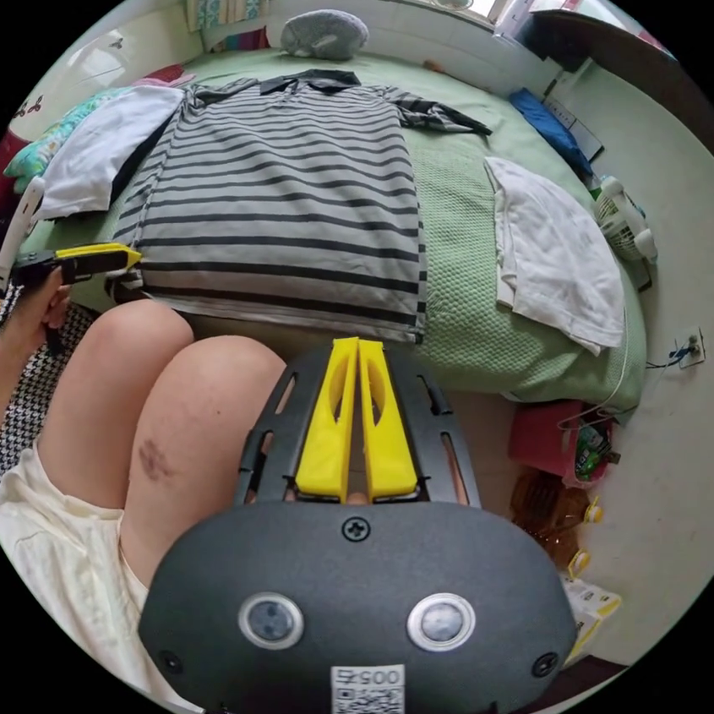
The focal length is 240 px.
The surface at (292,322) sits 25.9 cm from the camera.
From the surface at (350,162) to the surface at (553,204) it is 38.7 cm.
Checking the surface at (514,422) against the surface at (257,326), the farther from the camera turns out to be the surface at (514,422).
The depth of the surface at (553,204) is 29.4 cm.
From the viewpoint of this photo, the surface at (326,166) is 27.5 cm away.
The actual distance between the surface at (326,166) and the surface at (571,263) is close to 41.5 cm.
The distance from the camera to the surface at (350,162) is 28.3 cm.
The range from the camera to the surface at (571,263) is 26.9 cm.
